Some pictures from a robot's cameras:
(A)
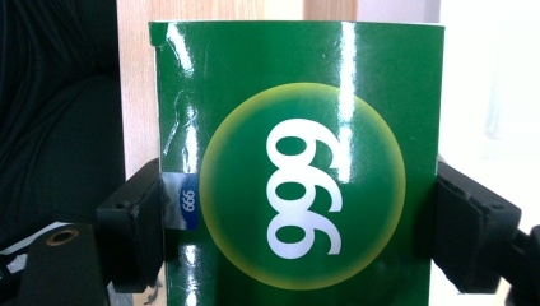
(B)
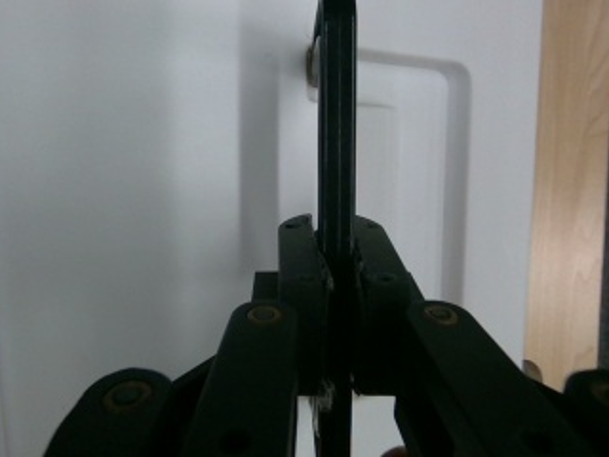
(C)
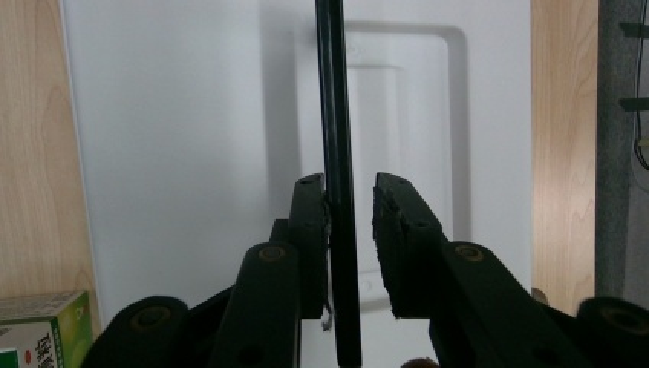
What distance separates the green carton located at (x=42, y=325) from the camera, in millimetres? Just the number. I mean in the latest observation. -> 189
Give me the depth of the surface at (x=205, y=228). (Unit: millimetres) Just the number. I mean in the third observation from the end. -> 76
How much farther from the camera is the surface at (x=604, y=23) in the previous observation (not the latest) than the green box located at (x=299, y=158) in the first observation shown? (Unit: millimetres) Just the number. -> 267
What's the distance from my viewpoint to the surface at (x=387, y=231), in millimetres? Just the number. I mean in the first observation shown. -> 77
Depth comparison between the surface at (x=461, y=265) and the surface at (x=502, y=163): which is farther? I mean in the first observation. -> surface at (x=502, y=163)
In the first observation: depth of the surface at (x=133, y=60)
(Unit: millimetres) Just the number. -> 234
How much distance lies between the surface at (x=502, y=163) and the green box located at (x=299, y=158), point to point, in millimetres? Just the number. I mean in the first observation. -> 307
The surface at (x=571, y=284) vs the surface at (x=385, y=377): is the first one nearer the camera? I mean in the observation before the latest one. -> no
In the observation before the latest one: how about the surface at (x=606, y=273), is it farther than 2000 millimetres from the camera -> no
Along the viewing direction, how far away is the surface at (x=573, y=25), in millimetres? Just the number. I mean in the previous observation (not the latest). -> 333
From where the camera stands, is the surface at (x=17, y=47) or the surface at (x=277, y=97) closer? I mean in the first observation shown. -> surface at (x=277, y=97)
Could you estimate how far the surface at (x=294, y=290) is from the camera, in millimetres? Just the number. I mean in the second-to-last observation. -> 78
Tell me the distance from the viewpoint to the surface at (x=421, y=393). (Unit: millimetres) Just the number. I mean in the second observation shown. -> 68
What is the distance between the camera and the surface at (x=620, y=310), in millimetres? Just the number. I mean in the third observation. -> 60
